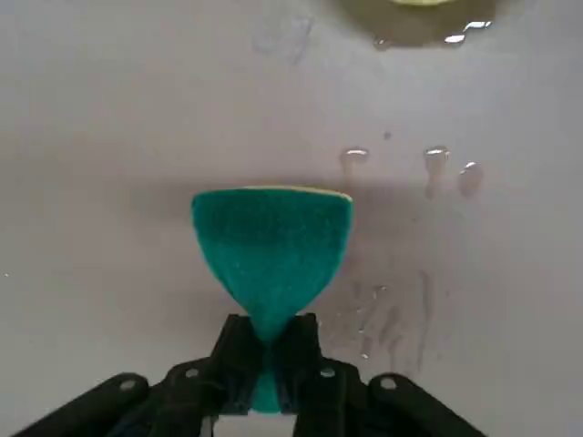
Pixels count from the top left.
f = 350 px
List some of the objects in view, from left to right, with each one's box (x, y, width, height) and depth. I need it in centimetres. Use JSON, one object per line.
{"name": "water droplet", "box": [373, 37, 18, 14], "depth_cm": 18.4}
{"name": "water droplet", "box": [424, 146, 26, 52], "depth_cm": 19.2}
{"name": "water droplet", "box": [458, 161, 27, 37], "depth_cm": 19.2}

